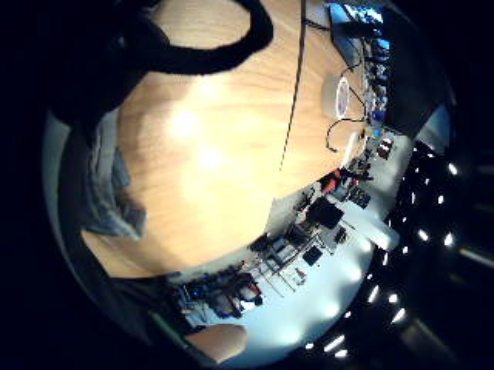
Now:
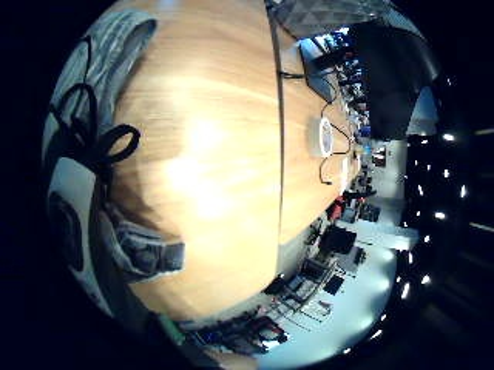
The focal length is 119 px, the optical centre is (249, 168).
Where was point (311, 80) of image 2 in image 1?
[335, 38]
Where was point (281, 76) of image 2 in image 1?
[306, 23]
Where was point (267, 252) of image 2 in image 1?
[260, 203]
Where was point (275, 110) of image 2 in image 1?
[294, 49]
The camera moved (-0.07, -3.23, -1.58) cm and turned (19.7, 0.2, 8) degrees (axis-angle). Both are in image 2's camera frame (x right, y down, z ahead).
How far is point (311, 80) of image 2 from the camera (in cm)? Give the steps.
Match in image 1: (335, 38)
Lens distortion: too large to triangulate
Depth ≈ 26.5 cm
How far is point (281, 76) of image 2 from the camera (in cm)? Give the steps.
Match in image 1: (306, 23)
Lens distortion: too large to triangulate
Depth ≈ 20.5 cm
